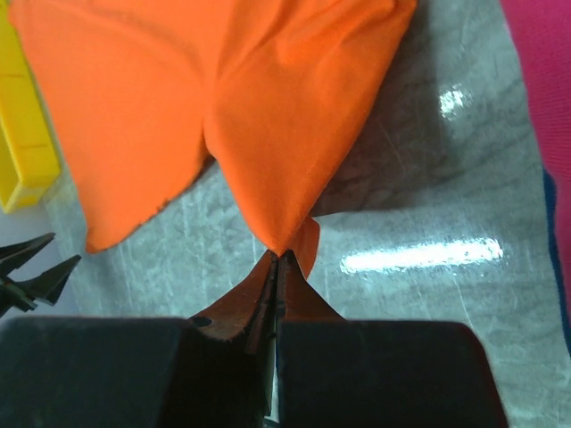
what is distance of the spot at pixel (x=246, y=209) to the camera
174 mm
what is distance of the spot at pixel (x=465, y=16) to the camera
161 mm
what is distance of the spot at pixel (x=472, y=27) to the camera
160 mm
what is distance of the spot at pixel (x=418, y=140) to the camera
188 mm
what is distance of the spot at pixel (x=438, y=275) to the camera
197 mm
what is distance of the spot at pixel (x=293, y=103) to the camera
204 mm
Now find how far the spot at pixel (x=472, y=27) is from the spot at pixel (x=438, y=275).
127 mm
